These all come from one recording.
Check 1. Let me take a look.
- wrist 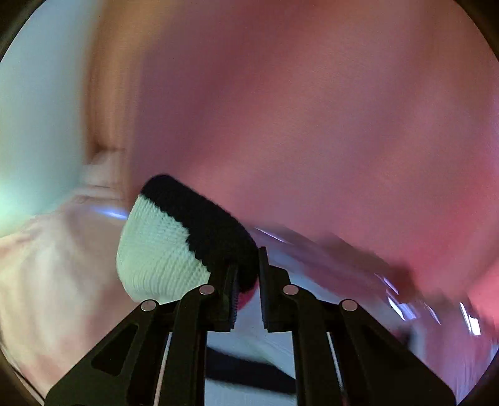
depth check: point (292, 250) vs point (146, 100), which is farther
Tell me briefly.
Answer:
I'd go with point (292, 250).
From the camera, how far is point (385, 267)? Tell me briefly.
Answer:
Estimated at 34.0 cm.
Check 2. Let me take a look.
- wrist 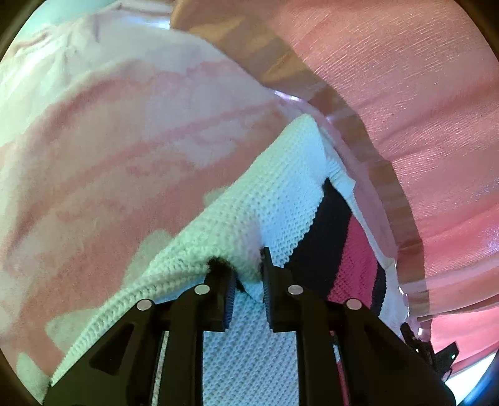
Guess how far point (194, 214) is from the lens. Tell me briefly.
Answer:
About 13.5 cm.
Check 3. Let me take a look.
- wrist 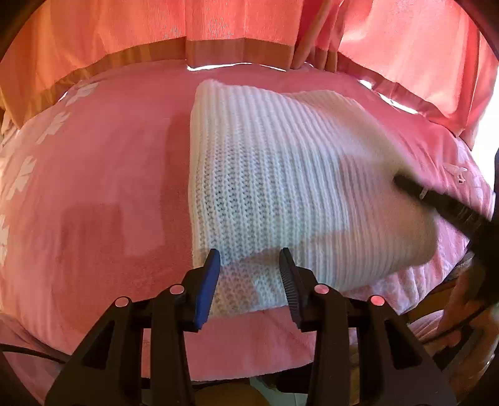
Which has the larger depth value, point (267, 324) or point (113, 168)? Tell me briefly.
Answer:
Point (113, 168), I'd say.
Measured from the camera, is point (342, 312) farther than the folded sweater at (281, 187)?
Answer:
no
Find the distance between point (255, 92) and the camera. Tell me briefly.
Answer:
Depth: 17.5 cm.
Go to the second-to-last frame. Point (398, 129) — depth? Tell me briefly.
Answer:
The depth is 19.0 cm.
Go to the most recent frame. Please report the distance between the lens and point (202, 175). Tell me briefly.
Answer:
It's about 12.7 cm away.
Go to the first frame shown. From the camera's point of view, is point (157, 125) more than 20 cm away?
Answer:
yes
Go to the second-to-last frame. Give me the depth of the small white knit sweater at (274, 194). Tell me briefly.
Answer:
Estimated at 14.9 cm.
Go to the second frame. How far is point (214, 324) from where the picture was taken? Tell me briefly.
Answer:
Depth: 6.7 cm.
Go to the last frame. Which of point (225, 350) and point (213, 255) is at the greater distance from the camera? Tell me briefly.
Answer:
Point (225, 350), I'd say.
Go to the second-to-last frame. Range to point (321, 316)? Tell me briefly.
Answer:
Roughly 6.3 cm from the viewpoint.
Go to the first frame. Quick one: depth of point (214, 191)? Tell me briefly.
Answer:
Its depth is about 29.3 cm.
